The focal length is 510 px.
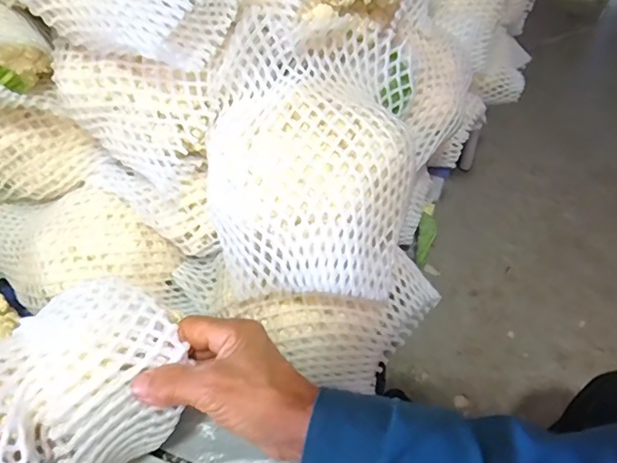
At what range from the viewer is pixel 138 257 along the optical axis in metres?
0.51

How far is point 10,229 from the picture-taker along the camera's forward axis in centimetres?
54.5

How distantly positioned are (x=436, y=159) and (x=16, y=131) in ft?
1.69

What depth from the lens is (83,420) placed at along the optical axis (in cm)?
33.0

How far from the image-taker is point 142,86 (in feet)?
1.46

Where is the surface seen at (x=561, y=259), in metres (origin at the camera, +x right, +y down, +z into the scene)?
(0.557, 0.062, 1.126)

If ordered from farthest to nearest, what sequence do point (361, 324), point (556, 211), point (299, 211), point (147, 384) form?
point (556, 211) > point (361, 324) > point (299, 211) > point (147, 384)

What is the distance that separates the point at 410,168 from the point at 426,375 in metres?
0.61

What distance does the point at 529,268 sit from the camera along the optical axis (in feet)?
3.63

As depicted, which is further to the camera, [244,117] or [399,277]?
[399,277]

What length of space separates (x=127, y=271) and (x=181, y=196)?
93 millimetres

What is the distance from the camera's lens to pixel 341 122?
1.407 ft

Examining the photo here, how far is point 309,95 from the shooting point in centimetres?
44.2

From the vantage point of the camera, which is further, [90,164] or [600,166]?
[600,166]

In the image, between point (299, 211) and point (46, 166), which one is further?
point (46, 166)

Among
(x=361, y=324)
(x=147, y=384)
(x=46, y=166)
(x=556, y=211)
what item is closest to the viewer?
(x=147, y=384)

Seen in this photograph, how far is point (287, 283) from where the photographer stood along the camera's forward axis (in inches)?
16.63

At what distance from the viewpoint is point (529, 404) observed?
2.965 ft

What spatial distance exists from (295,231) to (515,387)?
69.0cm

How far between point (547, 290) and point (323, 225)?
0.83 meters

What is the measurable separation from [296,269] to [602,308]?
0.86m

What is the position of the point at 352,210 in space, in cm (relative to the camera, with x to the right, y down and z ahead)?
(3.6, -1.7, 41.2)

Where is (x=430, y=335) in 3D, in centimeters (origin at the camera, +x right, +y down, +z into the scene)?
(24.0, 20.6, 100.9)
